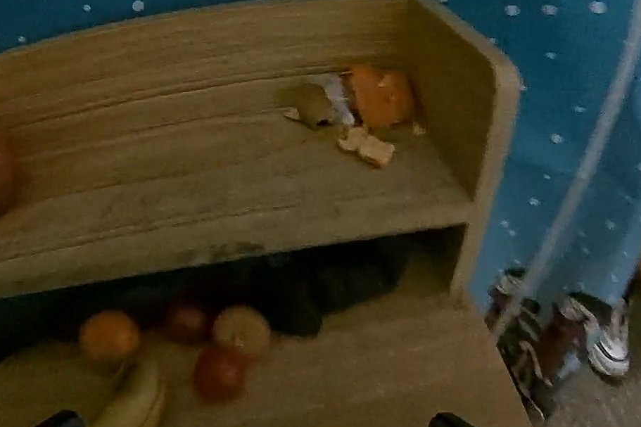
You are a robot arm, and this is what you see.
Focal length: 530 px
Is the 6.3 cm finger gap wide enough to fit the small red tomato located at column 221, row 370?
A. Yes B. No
A
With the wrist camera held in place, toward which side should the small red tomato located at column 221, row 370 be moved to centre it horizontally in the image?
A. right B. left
A
